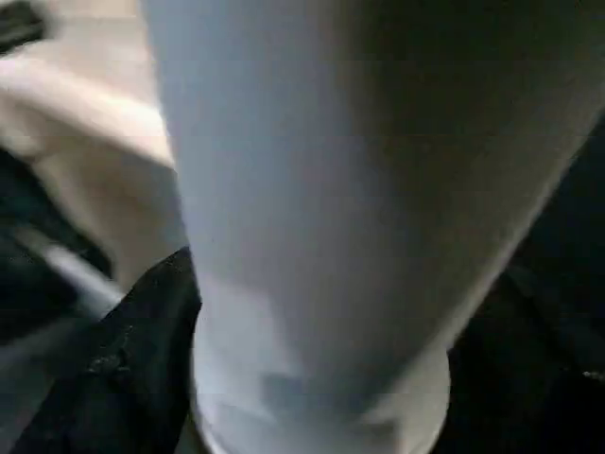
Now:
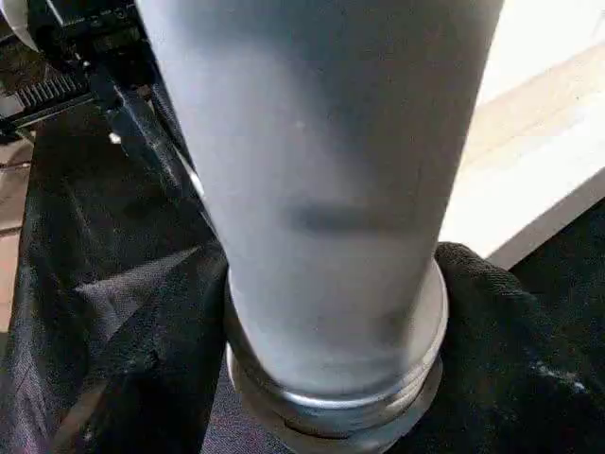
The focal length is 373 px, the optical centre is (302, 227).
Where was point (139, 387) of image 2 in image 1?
on the gripper
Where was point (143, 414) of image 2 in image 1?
on the gripper
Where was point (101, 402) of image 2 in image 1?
on the gripper
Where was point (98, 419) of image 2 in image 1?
on the gripper
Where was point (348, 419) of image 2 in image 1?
out of view
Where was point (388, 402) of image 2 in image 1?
out of view
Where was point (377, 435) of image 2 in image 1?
out of view
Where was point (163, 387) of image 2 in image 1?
on the gripper
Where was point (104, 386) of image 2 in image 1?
on the gripper
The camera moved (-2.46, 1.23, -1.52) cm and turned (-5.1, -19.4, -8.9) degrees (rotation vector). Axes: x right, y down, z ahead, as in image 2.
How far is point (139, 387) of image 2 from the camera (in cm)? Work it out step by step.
Same point in image 1: it moves with the camera, so can't triangulate
Depth by eye ≈ 5.9 cm
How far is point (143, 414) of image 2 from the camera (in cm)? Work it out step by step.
Same point in image 1: it moves with the camera, so can't triangulate
Depth by eye ≈ 5.8 cm
